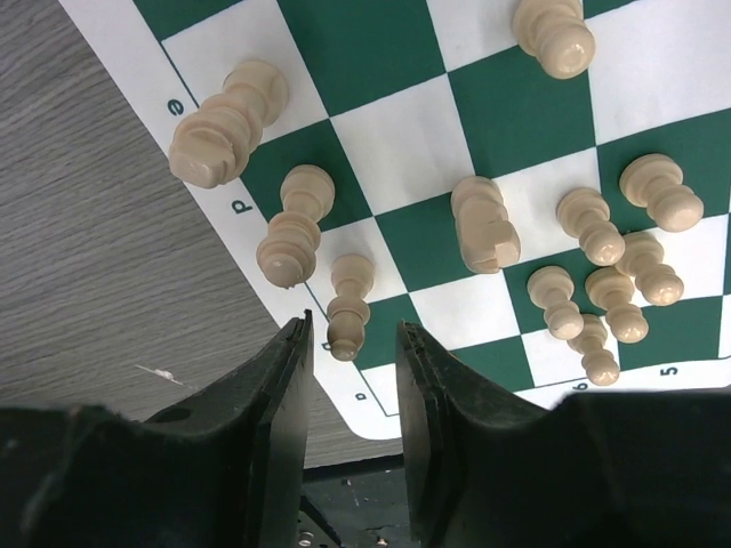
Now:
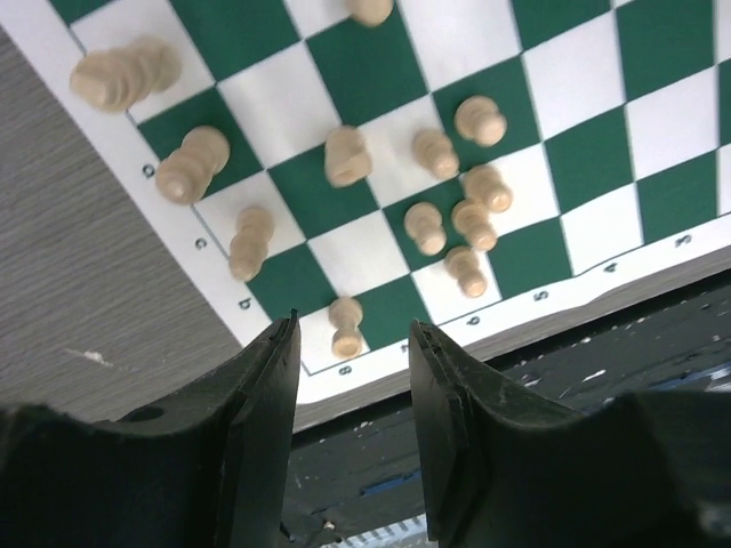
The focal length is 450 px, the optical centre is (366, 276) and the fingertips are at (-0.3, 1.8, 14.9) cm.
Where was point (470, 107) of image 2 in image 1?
[647, 172]
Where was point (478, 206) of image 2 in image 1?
[625, 280]
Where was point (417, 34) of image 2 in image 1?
[597, 75]
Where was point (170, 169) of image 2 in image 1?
[275, 250]
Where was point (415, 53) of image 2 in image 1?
[587, 97]
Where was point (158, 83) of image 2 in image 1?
[264, 123]
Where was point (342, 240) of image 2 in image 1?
[448, 295]
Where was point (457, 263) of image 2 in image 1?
[582, 337]
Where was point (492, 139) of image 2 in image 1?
[680, 228]
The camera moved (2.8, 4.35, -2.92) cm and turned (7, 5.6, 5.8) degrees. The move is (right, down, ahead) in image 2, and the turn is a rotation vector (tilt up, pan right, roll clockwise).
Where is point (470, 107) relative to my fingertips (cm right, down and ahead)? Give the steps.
Same point in image 1: (647, 172)
Lens distortion: small
Without the rotation = (647, 172) rotated by (-7, -5.6, -5.8) degrees = (576, 209)
Parallax in x = 576 − 470 = 106 px
Pixels from centre = 576 − 366 = 210 px
Depth = (focal length × move right − pixels from centre × move ahead) / parallax = (450 × 2.8 − 210 × (-2.92)) / 106 = (1260 − (-613.2)) / 106 = 1873.2 / 106 = 17.7 cm
Right of the camera = (x − centre x) × depth / focal length = (470 − 366) × 17.7 / 450 = 4.1 cm
Down from the camera = (y − centre y) × depth / focal length = (107 − 276) × 17.7 / 450 = -6.6 cm
Offset = (right, down, depth) − fingertips = (4.1, -6.6, 17.7) − (-0.3, 1.8, 14.9) = (4.4, -8.4, 2.8) cm
Between the fingers? no
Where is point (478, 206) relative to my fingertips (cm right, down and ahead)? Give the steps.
Same point in image 1: (625, 280)
Lens distortion: small
Without the rotation = (625, 280) rotated by (-7, -5.6, -5.8) degrees = (572, 311)
Parallax in y = 311 − 206 = 105 px
Pixels from centre = 311 − 276 = 35 px
Depth = (focal length × move down − pixels from centre × move ahead) / parallax = (450 × 4.35 − 35 × (-2.92)) / 105 = (1957.5 − (-102.2)) / 105 = 2059.7 / 105 = 19.6 cm
Right of the camera = (x − centre x) × depth / focal length = (478 − 366) × 19.6 / 450 = 4.9 cm
Down from the camera = (y − centre y) × depth / focal length = (206 − 276) × 19.6 / 450 = -3.0 cm
Offset = (right, down, depth) − fingertips = (4.9, -3.0, 19.6) − (-0.3, 1.8, 14.9) = (5.2, -4.8, 4.7) cm
Between the fingers? no
